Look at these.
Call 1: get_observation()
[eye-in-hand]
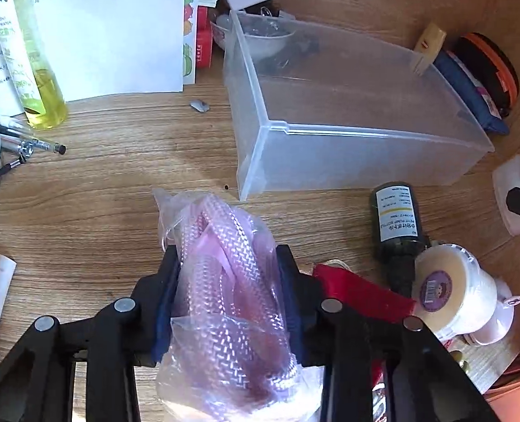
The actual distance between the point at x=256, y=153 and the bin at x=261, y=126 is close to 2.2 cm.
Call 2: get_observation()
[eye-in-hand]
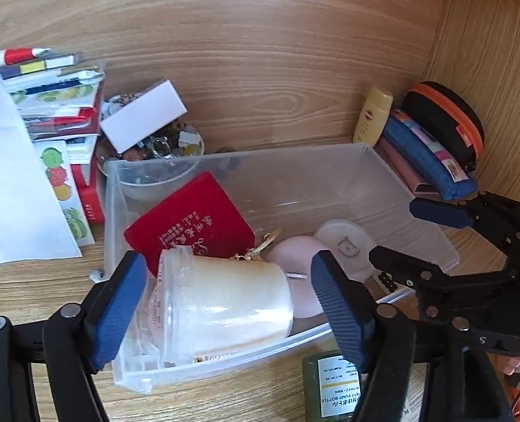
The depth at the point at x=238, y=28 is 24.8 cm.
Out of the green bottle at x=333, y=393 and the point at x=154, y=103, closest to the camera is the green bottle at x=333, y=393.
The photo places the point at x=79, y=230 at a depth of 20.8 cm.
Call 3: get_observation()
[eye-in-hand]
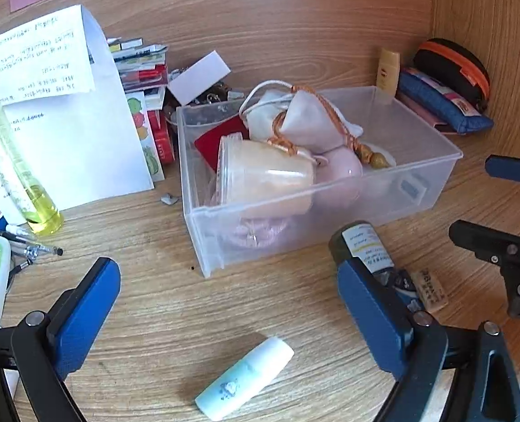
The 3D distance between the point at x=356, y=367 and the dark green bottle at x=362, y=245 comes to 8.8 cm.
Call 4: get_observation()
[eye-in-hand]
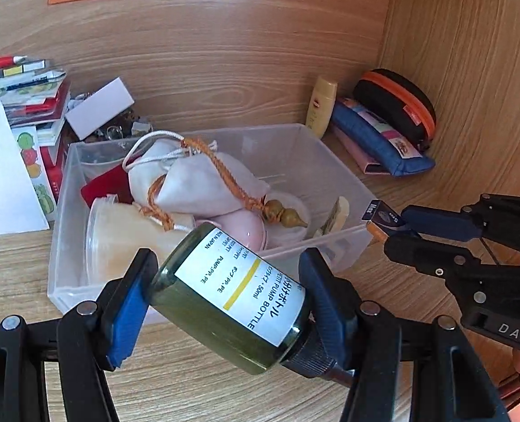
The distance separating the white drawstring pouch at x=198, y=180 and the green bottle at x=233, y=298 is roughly 8.4 cm.
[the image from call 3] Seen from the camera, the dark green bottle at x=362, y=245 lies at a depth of 19.1 cm.
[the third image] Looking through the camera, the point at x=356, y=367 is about 16.5 cm away.
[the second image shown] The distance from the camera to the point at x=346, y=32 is 29.6 cm.
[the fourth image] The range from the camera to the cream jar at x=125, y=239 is 14.4 cm.
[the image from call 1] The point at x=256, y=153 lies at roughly 15.8 cm from the camera.
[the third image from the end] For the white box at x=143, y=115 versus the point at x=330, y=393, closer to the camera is the point at x=330, y=393.
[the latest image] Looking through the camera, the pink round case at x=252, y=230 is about 20.7 cm away.
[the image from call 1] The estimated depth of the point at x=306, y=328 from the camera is 7.7 cm.
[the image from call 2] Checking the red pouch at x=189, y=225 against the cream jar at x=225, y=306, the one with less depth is the cream jar.
